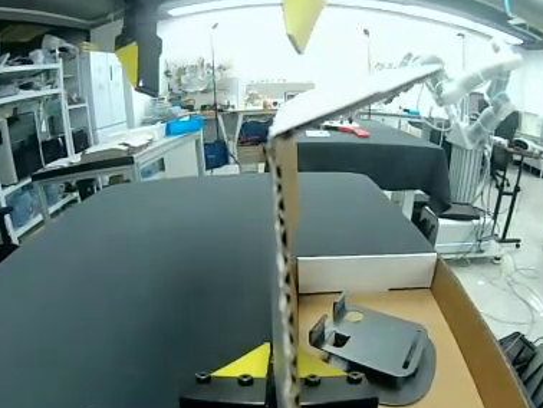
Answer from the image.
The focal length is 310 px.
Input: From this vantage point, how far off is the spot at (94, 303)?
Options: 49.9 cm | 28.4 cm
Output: 28.4 cm
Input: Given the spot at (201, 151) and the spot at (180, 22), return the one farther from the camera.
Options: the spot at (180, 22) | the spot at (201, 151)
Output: the spot at (180, 22)
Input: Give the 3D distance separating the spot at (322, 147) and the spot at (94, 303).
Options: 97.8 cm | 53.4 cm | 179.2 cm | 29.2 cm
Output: 97.8 cm
